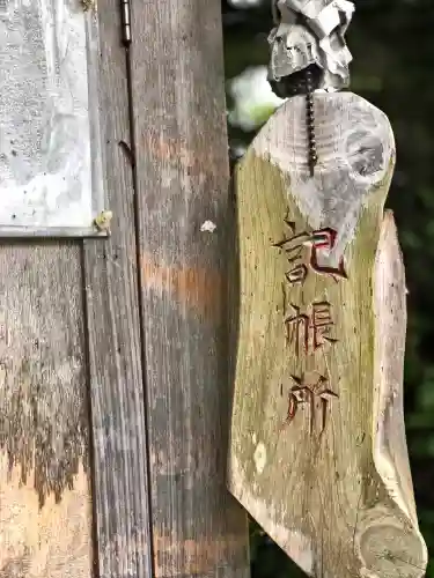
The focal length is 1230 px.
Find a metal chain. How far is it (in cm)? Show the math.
Pixel: (310, 120)
Edge pixels: (308, 68), (313, 176)
Apparent size = √((313 − 308)² + (176 − 68)²) = 108 px
Physical size ≈ 7.0 cm
Depth = focal length × physical size ÷ apparent size = 1230 × 7.0 ÷ 108 = 79.7 cm
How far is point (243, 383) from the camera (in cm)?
79.9
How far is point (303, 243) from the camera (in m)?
0.795
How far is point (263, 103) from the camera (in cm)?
103.7
